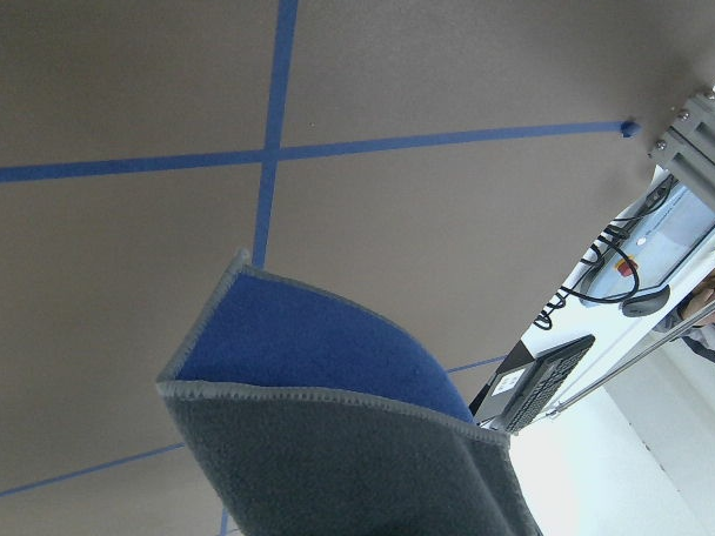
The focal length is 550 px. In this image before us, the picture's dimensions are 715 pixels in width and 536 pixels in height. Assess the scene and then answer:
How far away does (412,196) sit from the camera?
437 mm

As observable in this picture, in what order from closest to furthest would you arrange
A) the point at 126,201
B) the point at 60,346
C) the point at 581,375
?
the point at 126,201 → the point at 60,346 → the point at 581,375

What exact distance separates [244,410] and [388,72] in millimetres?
244

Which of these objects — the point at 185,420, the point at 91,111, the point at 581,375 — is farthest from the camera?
the point at 581,375

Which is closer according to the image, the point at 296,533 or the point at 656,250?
the point at 296,533

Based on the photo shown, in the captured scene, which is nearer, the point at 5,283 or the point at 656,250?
the point at 5,283

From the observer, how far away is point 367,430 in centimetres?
17.0

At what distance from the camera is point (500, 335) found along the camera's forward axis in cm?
73.4

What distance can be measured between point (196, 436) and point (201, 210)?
223mm

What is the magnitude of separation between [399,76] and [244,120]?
3.95 inches

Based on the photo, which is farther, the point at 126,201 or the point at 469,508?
the point at 126,201

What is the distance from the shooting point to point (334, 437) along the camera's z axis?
16.7 cm

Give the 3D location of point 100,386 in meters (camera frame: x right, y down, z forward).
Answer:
(-0.218, 0.100, 0.462)

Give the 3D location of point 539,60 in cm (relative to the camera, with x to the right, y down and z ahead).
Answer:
(12.5, -14.3, 38.0)

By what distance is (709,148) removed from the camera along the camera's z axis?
1.538 feet

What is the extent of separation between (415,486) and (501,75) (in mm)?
297

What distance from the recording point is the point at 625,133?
18.96 inches

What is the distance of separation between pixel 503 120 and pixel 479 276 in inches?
8.29

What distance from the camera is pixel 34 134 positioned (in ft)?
0.91

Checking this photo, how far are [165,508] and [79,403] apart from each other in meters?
0.33

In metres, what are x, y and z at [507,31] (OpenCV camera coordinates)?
(0.095, -0.151, 0.350)

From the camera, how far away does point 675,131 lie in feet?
1.63

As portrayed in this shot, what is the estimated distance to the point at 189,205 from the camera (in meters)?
0.35
